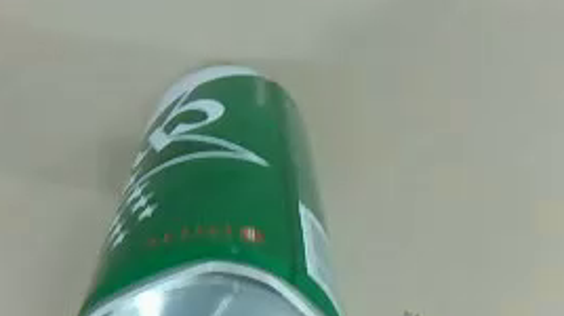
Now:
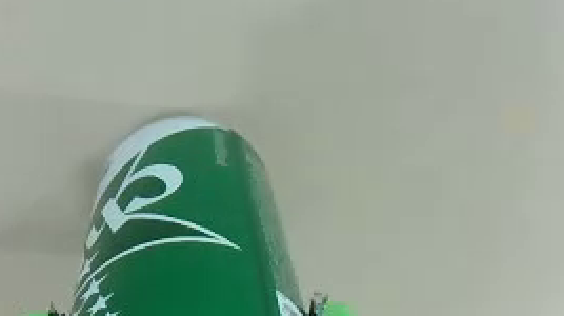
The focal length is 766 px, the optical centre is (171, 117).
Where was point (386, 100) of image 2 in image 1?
[420, 68]
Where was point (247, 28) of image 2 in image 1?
out of view
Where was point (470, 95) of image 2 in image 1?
[498, 69]
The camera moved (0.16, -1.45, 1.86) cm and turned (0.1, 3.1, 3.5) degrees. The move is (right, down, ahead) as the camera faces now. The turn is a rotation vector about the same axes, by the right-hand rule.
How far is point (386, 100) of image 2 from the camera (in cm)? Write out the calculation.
Match in image 1: (420, 68)
Lens distortion: too large to triangulate
Depth ≈ 21.7 cm
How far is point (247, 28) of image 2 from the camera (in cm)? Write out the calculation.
Match in image 1: out of view, so can't triangulate
Depth ≈ 21.0 cm
